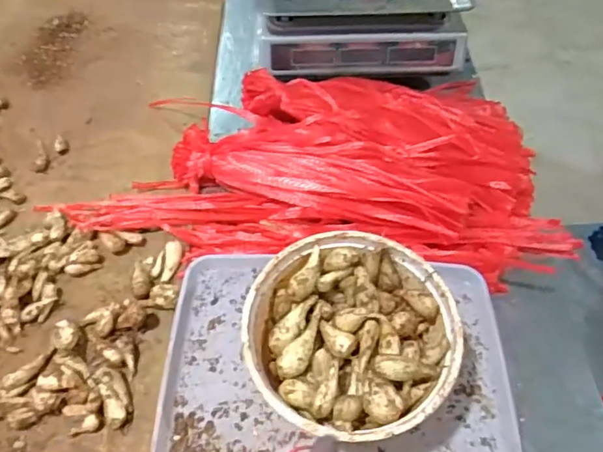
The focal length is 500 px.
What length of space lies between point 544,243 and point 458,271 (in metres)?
0.212

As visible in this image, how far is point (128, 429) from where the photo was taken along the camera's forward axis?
512mm

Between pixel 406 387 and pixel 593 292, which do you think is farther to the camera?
pixel 593 292

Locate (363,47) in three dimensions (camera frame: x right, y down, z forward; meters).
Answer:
(0.098, -0.285, 0.799)

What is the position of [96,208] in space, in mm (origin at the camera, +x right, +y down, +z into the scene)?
(-272, -24, 666)

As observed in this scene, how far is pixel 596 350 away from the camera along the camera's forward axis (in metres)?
1.425

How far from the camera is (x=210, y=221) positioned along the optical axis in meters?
0.660

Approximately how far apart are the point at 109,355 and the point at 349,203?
1.114 ft

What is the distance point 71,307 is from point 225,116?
1.221ft

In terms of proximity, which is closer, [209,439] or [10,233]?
[209,439]

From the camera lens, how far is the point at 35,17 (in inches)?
37.19

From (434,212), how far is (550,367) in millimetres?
221

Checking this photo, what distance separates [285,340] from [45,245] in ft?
1.225

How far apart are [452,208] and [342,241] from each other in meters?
0.225

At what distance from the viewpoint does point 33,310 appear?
1.872 ft

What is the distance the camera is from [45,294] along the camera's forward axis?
583 millimetres

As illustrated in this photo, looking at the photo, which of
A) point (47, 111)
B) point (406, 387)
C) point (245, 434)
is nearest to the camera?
point (406, 387)

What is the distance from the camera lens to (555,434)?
529mm

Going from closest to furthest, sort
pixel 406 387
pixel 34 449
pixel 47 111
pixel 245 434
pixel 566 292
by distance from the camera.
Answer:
pixel 406 387 → pixel 245 434 → pixel 34 449 → pixel 47 111 → pixel 566 292

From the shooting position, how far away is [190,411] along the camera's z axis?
43.6 centimetres

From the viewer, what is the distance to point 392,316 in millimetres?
417

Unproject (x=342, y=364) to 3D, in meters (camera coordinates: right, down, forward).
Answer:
(0.034, 0.115, 0.416)
